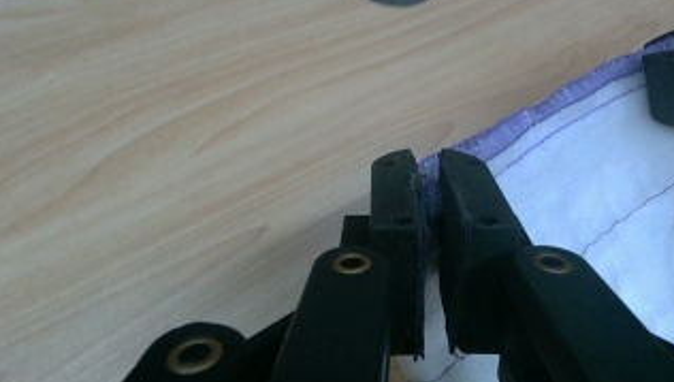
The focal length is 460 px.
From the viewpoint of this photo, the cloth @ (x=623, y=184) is 127mm away.
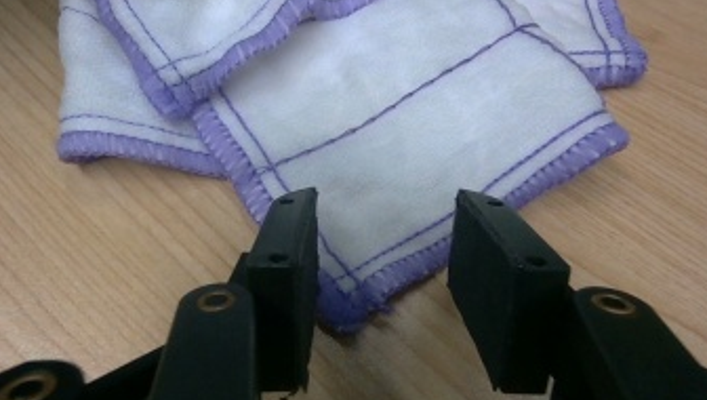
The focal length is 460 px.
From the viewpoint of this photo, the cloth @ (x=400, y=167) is 122mm away.
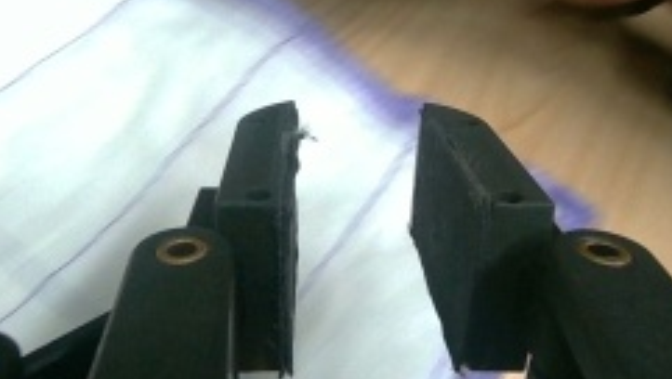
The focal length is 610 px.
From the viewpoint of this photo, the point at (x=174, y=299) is 61mm away.
